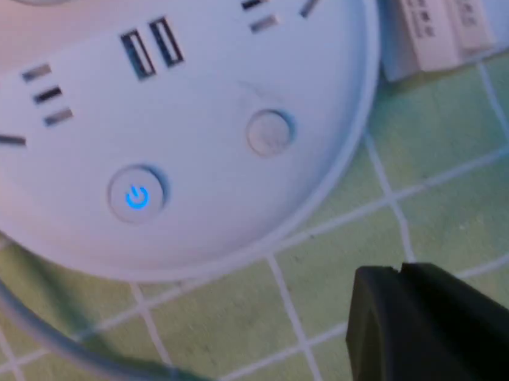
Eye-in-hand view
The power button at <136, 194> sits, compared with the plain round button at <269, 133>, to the left in the photo.
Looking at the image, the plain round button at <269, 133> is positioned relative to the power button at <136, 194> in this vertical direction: up.
